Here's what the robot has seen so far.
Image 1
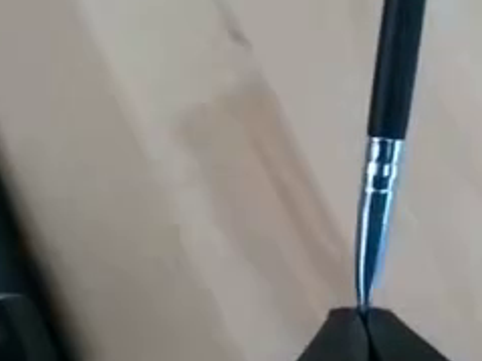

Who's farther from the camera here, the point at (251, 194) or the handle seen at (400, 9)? The point at (251, 194)
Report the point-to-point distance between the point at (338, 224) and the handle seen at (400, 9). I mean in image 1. 11.1 centimetres
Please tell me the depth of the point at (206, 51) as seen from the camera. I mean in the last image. 22.3 centimetres
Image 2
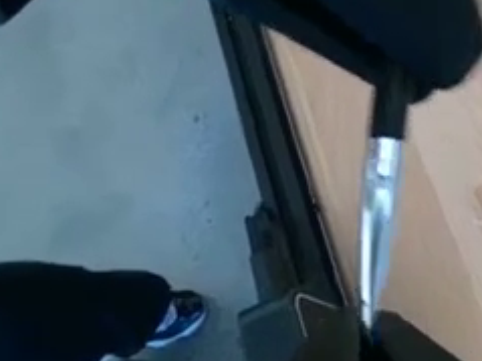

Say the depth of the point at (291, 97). 33.7 centimetres
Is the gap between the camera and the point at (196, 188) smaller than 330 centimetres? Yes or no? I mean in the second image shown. Yes
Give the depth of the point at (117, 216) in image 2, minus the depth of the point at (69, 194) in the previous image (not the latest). 122.2 centimetres
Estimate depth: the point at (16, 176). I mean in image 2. 161.9 centimetres
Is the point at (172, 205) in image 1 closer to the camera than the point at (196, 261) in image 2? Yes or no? Yes
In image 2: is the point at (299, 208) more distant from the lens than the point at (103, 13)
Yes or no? No
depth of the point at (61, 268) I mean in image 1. 22.3 centimetres
